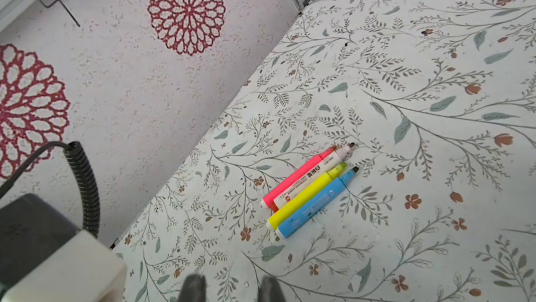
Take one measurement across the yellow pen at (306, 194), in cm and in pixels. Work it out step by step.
Physical size ~ 11.8 cm
Edge pixels: (269, 226), (343, 163)
Size in the image = sqrt((343 - 269)**2 + (226 - 163)**2) = 97 px
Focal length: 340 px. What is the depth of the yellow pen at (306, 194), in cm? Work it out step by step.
Distance = focal length * physical size / size in the image = 340 * 11.8 / 97 = 41.4 cm
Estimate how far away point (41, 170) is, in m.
0.584
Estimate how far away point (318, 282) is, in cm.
35.5
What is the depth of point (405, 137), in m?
0.404
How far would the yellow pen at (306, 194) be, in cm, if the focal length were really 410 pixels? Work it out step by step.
Distance = focal length * physical size / size in the image = 410 * 11.8 / 97 = 49.9 cm
